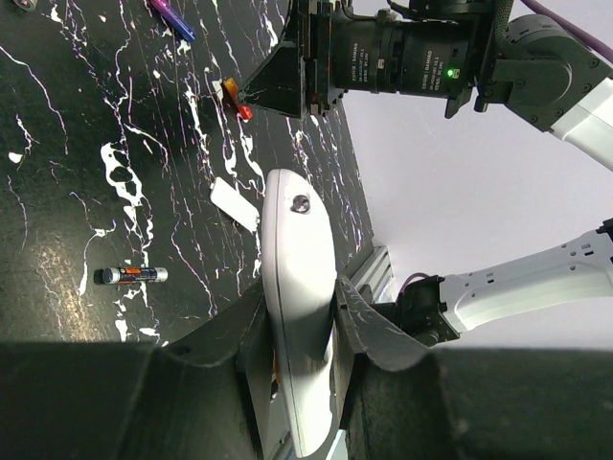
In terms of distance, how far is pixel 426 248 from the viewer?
81.9 cm

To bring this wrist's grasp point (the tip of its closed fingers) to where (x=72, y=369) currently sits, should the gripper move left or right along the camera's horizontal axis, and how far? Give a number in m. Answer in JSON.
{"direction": "left", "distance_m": 0.019}

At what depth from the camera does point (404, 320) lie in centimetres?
50.5

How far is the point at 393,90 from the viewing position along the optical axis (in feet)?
1.014

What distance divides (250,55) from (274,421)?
0.397m

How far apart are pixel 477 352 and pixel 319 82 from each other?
31.3 centimetres

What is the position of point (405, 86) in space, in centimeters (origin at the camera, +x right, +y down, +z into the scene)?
(8.0, -12.0, 30.3)

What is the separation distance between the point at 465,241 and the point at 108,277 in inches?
28.40

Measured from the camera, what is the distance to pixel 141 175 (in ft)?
0.856

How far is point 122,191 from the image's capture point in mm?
244

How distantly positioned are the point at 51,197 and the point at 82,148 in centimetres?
3.9

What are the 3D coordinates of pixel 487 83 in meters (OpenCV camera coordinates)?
(0.132, -0.110, 0.273)

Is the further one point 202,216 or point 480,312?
point 480,312

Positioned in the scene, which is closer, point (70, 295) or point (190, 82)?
point (70, 295)

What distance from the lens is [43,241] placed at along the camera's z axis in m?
0.195

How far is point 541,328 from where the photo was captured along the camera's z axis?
2.426ft

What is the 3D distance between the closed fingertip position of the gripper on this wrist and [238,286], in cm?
20.3

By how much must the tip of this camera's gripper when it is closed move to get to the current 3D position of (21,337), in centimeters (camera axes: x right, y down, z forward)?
(-13.7, 3.1, 3.0)

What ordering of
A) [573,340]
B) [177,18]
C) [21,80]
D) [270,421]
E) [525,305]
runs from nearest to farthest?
1. [21,80]
2. [177,18]
3. [270,421]
4. [525,305]
5. [573,340]

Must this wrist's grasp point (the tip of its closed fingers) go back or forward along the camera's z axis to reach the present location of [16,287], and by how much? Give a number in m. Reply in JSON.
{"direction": "forward", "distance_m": 0.031}

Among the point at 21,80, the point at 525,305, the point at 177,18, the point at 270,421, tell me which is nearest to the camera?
the point at 21,80

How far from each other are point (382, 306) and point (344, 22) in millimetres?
382

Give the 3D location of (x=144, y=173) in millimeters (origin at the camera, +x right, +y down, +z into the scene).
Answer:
(-116, -42, 263)

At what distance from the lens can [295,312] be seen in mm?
104

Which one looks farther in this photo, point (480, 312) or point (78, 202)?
point (480, 312)

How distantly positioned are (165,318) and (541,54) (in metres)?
0.323

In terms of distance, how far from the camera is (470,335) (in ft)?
2.613
